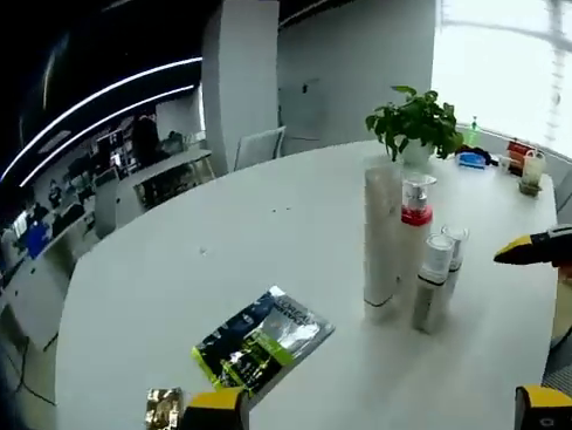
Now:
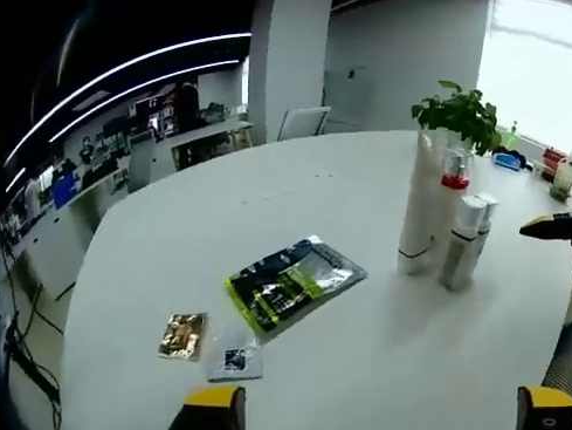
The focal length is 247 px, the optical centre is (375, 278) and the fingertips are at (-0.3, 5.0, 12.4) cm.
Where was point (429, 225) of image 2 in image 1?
[393, 267]
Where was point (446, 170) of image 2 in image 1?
[404, 203]
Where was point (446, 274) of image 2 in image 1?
[418, 319]
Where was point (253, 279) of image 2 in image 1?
[219, 347]
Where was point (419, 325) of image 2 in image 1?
[396, 378]
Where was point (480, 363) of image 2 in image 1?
[464, 409]
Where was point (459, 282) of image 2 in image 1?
[433, 325]
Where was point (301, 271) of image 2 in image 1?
[266, 334]
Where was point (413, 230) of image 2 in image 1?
[376, 279]
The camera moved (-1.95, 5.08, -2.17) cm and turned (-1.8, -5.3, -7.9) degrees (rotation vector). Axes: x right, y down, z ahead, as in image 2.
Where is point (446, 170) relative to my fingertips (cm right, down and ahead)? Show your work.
Match in image 1: (404, 203)
Lens distortion: too large to triangulate
Depth by eye ≈ 27.3 cm
Right of the camera ≈ 8.6 cm
Down from the camera ≈ -13.2 cm
Offset = (right, down, depth) − fingertips = (8.6, -13.2, 27.3) − (-0.3, 5.0, 12.4) = (8.9, -18.2, 14.9) cm
Between the fingers? no
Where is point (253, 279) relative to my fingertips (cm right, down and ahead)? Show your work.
Match in image 1: (219, 347)
Lens distortion: too large to triangulate
Depth by eye ≈ 29.9 cm
Right of the camera ≈ -16.2 cm
Down from the camera ≈ 0.1 cm
Offset = (right, down, depth) − fingertips = (-16.2, 0.1, 29.9) − (-0.3, 5.0, 12.4) = (-15.9, -4.9, 17.5) cm
Between the fingers? no
